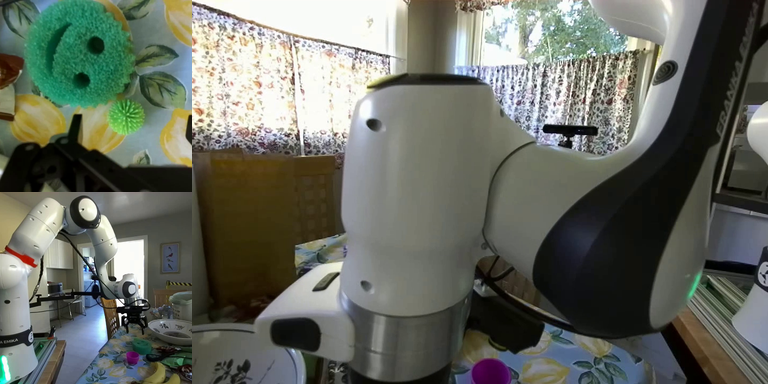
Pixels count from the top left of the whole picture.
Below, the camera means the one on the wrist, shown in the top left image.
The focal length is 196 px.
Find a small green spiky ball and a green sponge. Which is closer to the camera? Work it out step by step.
Small green spiky ball: pixel (126, 116), depth ≈ 19.6 cm
Green sponge: pixel (73, 57), depth ≈ 17.1 cm
Depths: 17.1 < 19.6
Answer: green sponge
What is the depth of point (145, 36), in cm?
19.3
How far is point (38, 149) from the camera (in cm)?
10.6
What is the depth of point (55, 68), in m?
0.178
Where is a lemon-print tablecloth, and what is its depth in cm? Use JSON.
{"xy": [191, 72], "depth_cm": 20.0}
